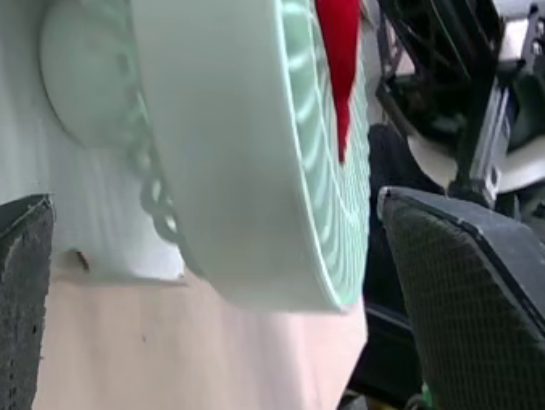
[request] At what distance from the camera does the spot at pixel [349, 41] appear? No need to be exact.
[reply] The depth is 0.14 m.
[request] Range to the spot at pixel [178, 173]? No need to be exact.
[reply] 0.11 m.
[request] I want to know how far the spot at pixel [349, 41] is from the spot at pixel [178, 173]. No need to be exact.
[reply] ~0.06 m
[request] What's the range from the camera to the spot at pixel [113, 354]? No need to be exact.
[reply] Estimated at 0.18 m.
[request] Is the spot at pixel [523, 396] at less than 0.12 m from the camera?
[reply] Yep
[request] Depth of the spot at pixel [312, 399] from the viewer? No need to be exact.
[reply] Close to 0.41 m.
